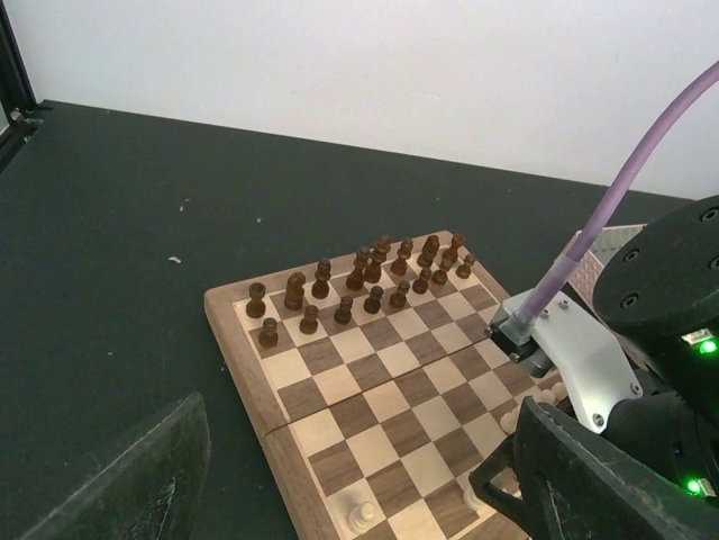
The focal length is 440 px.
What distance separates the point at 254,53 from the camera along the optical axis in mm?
577

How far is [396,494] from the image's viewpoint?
1.000 ft

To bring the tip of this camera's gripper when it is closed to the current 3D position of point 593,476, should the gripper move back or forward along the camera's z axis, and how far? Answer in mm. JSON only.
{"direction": "back", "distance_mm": 32}

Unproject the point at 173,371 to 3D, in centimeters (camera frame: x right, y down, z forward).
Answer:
(-15.3, 8.0, 35.6)

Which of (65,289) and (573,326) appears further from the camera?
(65,289)

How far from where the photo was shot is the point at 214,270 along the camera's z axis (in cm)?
43.8

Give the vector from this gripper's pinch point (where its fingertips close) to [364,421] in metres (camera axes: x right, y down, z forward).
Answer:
(0.002, 0.080, 0.241)

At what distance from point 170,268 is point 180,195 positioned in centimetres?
11.7

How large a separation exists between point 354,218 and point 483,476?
13.56 inches

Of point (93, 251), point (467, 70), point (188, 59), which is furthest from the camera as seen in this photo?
point (467, 70)

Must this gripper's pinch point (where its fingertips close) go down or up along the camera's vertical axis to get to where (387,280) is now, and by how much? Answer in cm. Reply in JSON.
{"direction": "up", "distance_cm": 2.6}

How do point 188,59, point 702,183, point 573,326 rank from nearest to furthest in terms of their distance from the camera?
point 573,326 < point 188,59 < point 702,183

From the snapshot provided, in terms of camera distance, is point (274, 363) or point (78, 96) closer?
point (274, 363)

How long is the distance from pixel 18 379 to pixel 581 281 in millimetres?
564

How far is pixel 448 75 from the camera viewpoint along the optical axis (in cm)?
62.0

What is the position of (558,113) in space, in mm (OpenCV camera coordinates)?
(306, -248, 677)

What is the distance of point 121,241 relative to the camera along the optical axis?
17.26 inches

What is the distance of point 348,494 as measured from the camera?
0.298 m

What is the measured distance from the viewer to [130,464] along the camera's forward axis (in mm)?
66

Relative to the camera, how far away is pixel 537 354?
22.5 centimetres

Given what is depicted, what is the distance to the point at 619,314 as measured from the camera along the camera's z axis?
0.469 ft

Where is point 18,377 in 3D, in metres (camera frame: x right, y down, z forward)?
(-0.258, 0.078, 0.328)

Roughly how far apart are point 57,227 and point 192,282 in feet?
0.495

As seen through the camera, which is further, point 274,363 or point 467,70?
point 467,70

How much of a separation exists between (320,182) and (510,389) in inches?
13.62

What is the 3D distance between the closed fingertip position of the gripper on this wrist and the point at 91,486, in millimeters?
53

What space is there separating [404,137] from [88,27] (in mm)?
442
